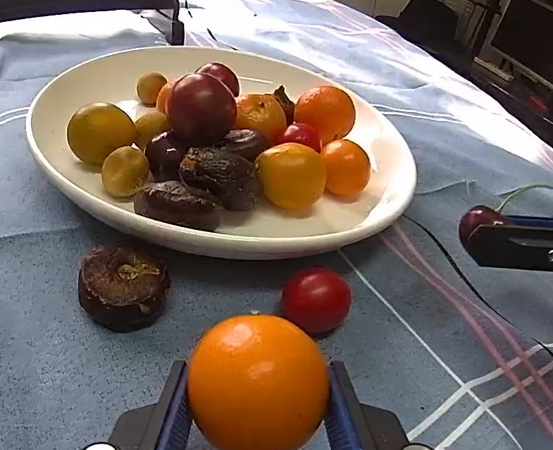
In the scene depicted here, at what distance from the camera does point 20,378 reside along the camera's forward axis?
0.140 metres

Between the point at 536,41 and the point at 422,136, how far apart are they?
1.370 m

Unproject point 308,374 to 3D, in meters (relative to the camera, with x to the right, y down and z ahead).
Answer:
(0.008, 0.036, 0.101)

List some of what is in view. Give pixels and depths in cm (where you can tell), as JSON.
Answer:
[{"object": "dark wrinkled fruit", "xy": [122, 288], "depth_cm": 16.9}, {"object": "red cherry tomato", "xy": [316, 299], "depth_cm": 18.5}, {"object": "monitor", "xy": [543, 37], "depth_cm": 127.7}, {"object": "white plate", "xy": [332, 226]}]

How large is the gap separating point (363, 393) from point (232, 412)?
4.00 inches

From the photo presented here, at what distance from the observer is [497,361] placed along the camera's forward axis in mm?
204

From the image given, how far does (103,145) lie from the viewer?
0.230m

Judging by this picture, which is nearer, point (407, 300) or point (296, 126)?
point (407, 300)

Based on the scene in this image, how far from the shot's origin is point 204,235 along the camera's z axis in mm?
180

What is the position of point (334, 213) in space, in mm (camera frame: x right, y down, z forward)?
(35, -7, 261)

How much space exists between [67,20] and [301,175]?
450 millimetres

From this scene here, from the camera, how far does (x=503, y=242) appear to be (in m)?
0.168

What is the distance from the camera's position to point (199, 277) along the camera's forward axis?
0.206m

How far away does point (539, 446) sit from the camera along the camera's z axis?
0.164 metres

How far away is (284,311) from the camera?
0.190 m

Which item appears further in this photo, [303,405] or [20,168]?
[20,168]

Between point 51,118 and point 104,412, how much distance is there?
194 mm

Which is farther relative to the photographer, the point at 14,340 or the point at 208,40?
the point at 208,40
